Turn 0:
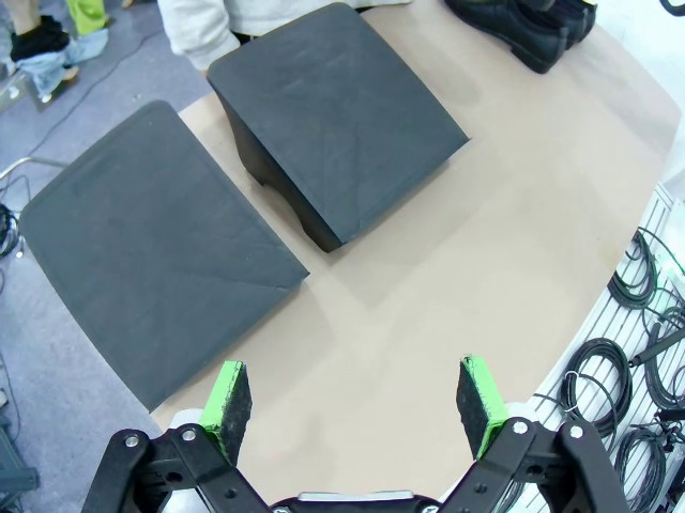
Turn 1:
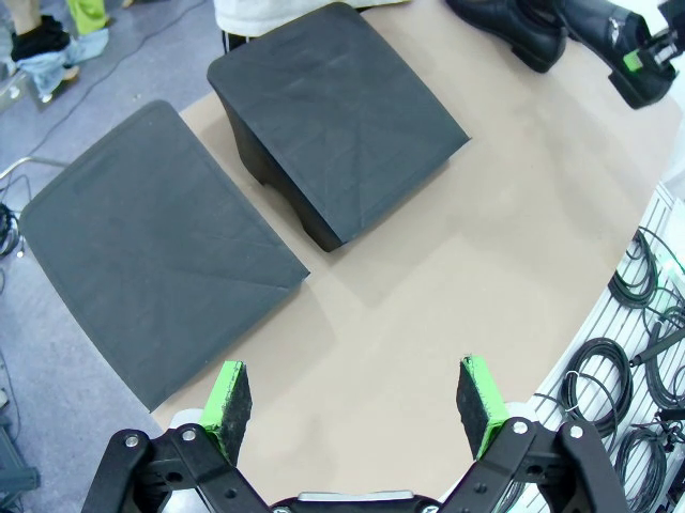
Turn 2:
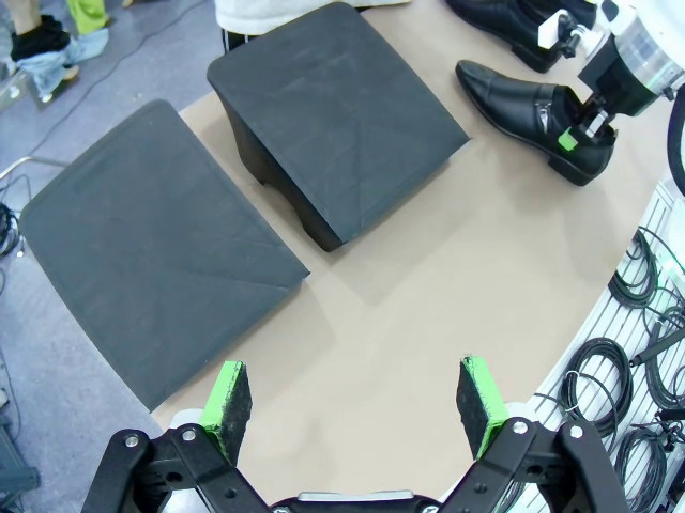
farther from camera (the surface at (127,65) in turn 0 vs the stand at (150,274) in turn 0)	surface at (127,65) in turn 0
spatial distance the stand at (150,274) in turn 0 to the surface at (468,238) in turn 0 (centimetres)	37.0
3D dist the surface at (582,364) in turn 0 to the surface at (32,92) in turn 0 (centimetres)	268.4
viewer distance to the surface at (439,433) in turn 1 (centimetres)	39.9
